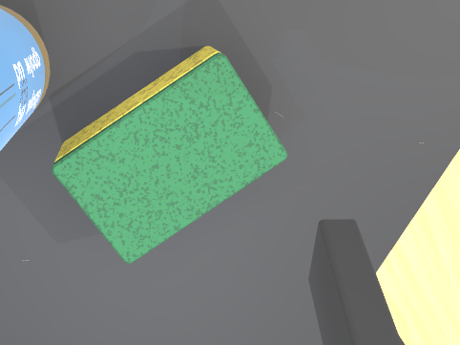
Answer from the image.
Fingertips: closer than 20 cm to the sponge?
Yep.
Say the depth of the spot at (174, 56). Use a full sentence.
Measured from the camera, the spot at (174, 56) is 24.4 cm away.
